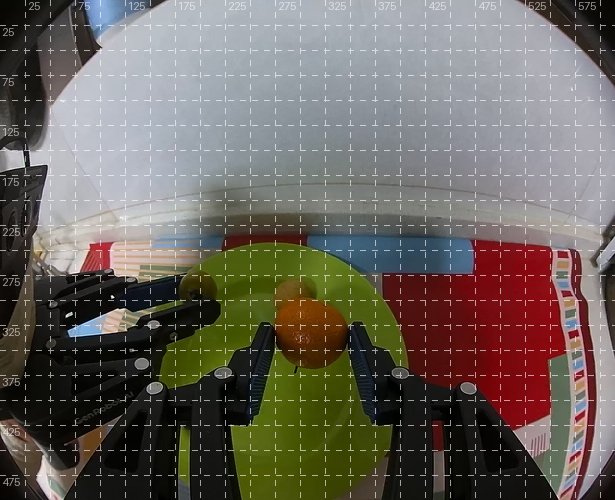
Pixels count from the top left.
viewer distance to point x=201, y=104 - 131 millimetres
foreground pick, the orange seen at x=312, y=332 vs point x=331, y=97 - the orange seen at x=312, y=332
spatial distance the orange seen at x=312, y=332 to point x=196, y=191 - 184 millimetres
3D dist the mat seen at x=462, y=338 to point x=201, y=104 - 270 millimetres
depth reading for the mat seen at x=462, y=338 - 156 millimetres
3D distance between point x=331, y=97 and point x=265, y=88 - 44 millimetres
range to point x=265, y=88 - 123 millimetres
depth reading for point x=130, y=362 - 74 millimetres
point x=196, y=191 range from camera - 205 millimetres
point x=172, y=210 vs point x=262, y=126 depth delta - 75 millimetres
